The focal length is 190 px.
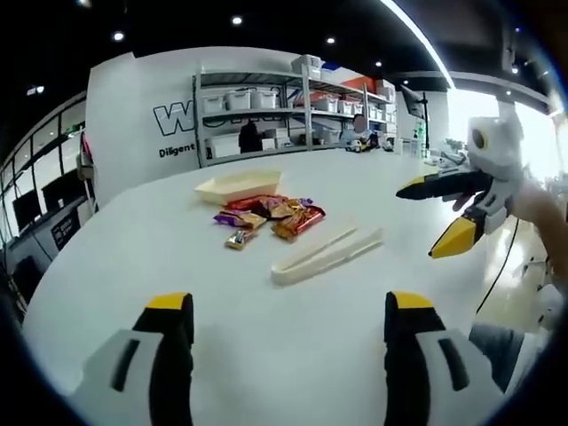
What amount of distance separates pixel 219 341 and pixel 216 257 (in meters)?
0.112

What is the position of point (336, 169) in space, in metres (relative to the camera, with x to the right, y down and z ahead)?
(0.175, -0.155, 0.638)

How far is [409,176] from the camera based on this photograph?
20.75 inches

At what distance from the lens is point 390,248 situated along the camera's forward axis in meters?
0.196

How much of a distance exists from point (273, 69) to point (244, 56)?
55.3cm

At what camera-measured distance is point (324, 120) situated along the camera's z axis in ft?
10.073

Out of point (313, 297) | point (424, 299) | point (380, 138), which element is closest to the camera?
point (424, 299)

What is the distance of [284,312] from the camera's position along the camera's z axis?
132 millimetres

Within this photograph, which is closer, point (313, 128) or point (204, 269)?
point (204, 269)

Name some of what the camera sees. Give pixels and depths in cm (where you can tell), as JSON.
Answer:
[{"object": "white round table", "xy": [133, 257], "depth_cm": 20.1}, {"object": "shallow cream container", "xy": [240, 185]}]

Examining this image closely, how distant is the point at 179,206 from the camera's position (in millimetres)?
388

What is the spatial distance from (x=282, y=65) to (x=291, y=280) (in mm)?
3467

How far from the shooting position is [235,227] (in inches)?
10.81

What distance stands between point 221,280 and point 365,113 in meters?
3.754

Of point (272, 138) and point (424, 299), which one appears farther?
point (272, 138)

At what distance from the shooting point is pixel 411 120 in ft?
11.999

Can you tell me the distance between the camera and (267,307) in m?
0.138

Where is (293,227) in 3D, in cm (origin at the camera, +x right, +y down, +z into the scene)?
(0.7, 1.8, 23.7)
